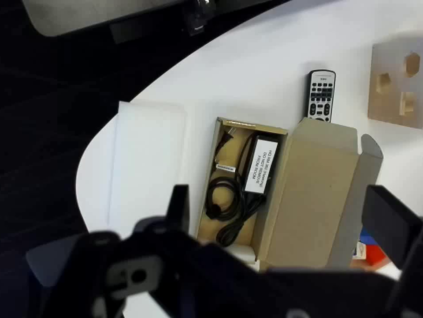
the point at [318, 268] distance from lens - 0.56 metres
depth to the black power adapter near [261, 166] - 0.59 metres
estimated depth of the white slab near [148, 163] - 0.59 metres
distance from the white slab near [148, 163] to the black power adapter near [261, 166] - 0.20 metres
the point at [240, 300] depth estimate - 0.08 metres
